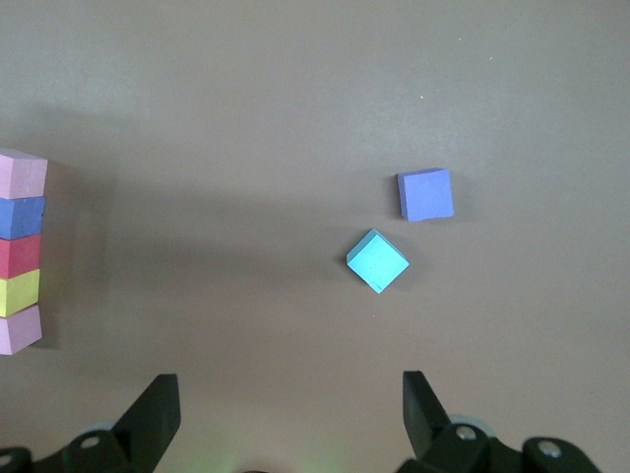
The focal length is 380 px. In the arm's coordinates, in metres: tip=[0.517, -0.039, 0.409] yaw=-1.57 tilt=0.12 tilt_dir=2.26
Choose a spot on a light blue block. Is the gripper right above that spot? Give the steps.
Light blue block: at (375, 258)
Spot straight below the gripper: (332, 225)
Offset right in the picture ≈ 0.061 m
Offset up in the picture ≈ -0.036 m
Picture right, in the arm's axes = (cos(yaw), sin(yaw)) = (cos(-1.57), sin(-1.57)) = (0.001, -1.000)
Picture up, in the arm's axes = (-sin(yaw), cos(yaw)) = (1.000, 0.001)
Move = offset right × picture right + offset up × picture up = 0.061 × (0.001, -1.000) + (-0.036) × (1.000, 0.001) = (-0.036, -0.061) m
New position = tip + move = (0.517, -0.039) + (-0.036, -0.061) = (0.481, -0.100) m
Length of the move = √((-0.036)² + (-0.061)²) = 0.071 m
Lined up (within 0.02 m)? 0.071 ≥ 0.02, so no
